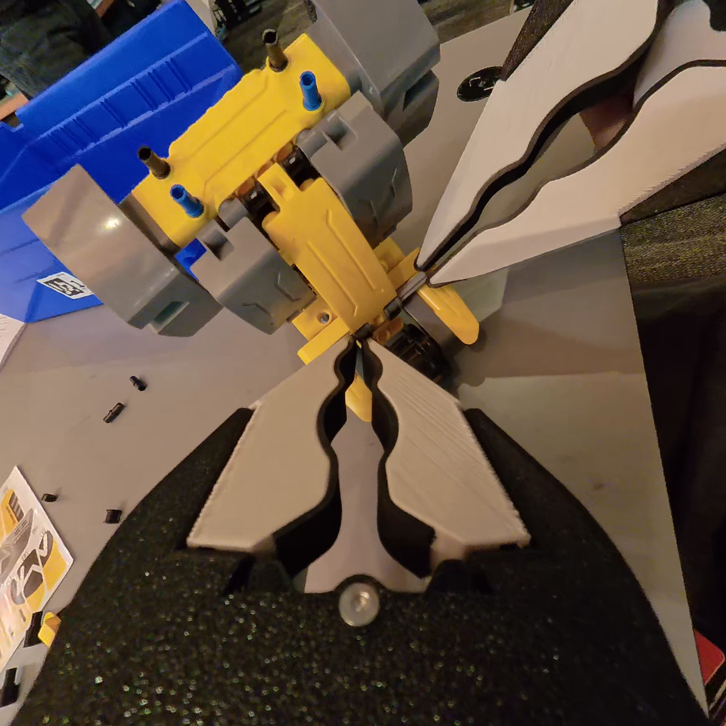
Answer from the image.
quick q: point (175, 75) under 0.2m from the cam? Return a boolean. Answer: false
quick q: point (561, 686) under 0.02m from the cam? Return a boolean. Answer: false
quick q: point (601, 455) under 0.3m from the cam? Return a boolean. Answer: true
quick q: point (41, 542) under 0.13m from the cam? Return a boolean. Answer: false
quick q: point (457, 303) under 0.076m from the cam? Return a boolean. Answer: false
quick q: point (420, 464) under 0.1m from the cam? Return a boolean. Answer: true
